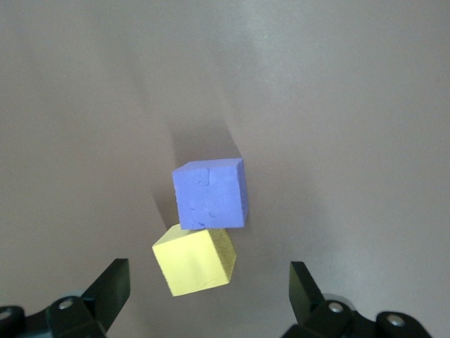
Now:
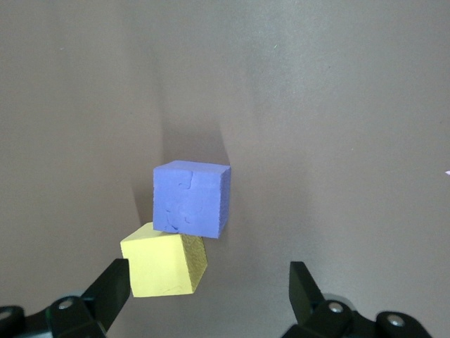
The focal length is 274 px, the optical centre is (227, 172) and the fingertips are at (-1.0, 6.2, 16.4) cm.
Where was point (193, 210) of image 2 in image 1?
[216, 204]
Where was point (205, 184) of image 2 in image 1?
[223, 177]
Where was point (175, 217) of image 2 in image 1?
[200, 214]
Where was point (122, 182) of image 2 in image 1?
[141, 188]
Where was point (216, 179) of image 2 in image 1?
[232, 171]
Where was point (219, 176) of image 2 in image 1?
[234, 168]
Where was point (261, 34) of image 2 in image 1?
[250, 28]
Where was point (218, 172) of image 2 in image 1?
[233, 165]
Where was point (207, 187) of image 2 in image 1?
[225, 180]
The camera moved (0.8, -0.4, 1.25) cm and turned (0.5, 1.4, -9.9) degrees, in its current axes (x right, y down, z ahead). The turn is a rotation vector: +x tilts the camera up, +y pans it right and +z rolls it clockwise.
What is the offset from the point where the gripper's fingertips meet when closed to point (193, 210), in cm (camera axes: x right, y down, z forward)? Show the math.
In image 1: (216, 204)
Lens distortion: small, but the shift is too small to rely on once the turn is undone
Depth by eye ≈ 24.5 cm
Right of the camera = (x - centre x) * depth / focal length = (193 - 227) * 24.5 / 274 = -3.0 cm
Down from the camera = (y - centre y) * depth / focal length = (210 - 172) * 24.5 / 274 = 3.4 cm
From the fingertips = (right, down, depth) - fingertips = (-3.0, 3.4, 24.5) - (-1.0, 6.2, 16.4) = (-2.0, -2.8, 8.1) cm
Would closing now pinch that exact spot? no
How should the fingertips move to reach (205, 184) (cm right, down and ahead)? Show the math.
In image 1: (223, 177)
Lens distortion: small
Corrected for the turn = (223, 177) rotated by (-0.5, -1.4, 9.9) degrees = (215, 178)
Parallax in x = 215 - 205 = 10 px
Pixels from centre = 215 - 227 = -12 px
Depth = (focal length * move right - pixels from centre * move ahead) / parallax = (274 * 0.8 - (-12) * 1.25) / 10 = (219.2 - (-15)) / 10 = 234.2 / 10 = 23.4 cm
Right of the camera = (x - centre x) * depth / focal length = (205 - 227) * 23.4 / 274 = -1.9 cm
Down from the camera = (y - centre y) * depth / focal length = (184 - 172) * 23.4 / 274 = 1.0 cm
From the fingertips = (right, down, depth) - fingertips = (-1.9, 1.0, 23.4) - (-1.0, 6.2, 16.4) = (-0.9, -5.2, 7.0) cm
Would closing now pinch that exact spot? no
